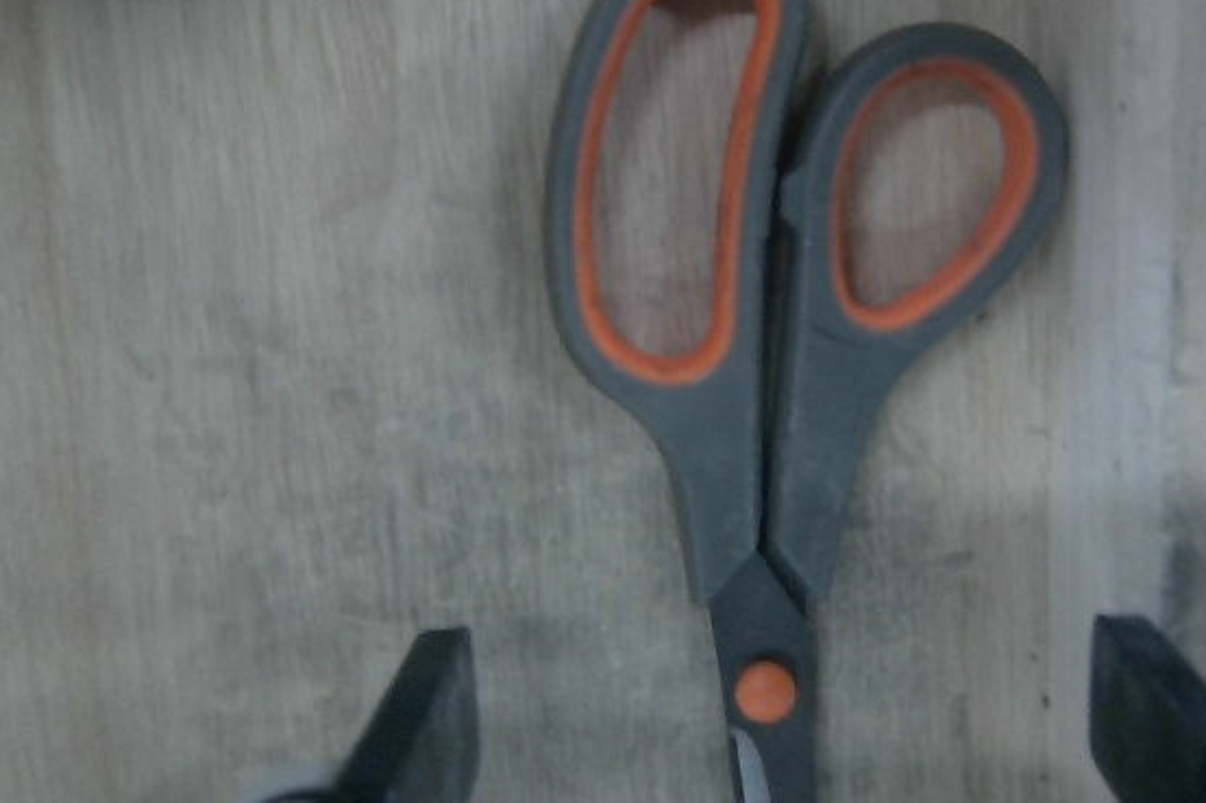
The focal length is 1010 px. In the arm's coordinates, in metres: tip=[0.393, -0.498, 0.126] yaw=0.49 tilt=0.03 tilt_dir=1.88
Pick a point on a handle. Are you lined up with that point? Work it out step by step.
Handle: at (693, 399)
Spot straight below the gripper: (775, 641)
Offset right in the picture ≈ -0.012 m
Offset up in the picture ≈ 0.041 m
Picture right, in the arm's axes = (cos(yaw), sin(yaw)) = (cos(0.49), sin(0.49)) = (0.882, 0.471)
Picture up, in the arm's axes = (-sin(yaw), cos(yaw)) = (-0.471, 0.882)
Move = offset right * picture right + offset up * picture up = -0.012 * (0.882, 0.471) + 0.041 * (-0.471, 0.882) = (-0.030, 0.031) m
Target = tip + move = (0.393, -0.498) + (-0.030, 0.031) = (0.363, -0.467) m
Length of the move = sqrt((-0.030)^2 + 0.031^2) = 0.043 m
Lined up (within 0.02 m)? 0.043 >= 0.02, so no
